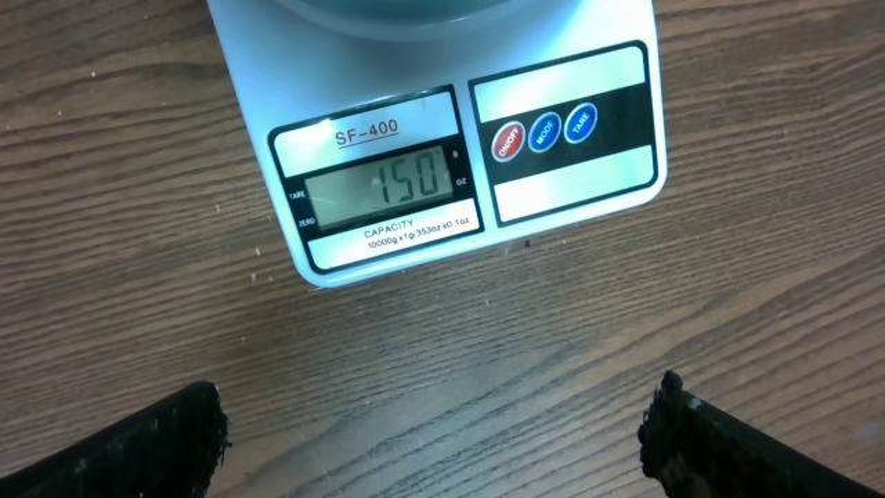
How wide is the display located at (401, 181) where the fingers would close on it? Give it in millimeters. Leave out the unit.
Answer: 19
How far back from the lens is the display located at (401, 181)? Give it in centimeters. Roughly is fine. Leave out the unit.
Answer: 17
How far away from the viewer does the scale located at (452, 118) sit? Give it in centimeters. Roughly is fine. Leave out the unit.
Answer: 16
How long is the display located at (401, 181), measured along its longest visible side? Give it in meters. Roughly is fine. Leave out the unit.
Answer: 0.05
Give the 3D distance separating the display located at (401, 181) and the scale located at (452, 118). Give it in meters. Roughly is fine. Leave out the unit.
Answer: 0.03
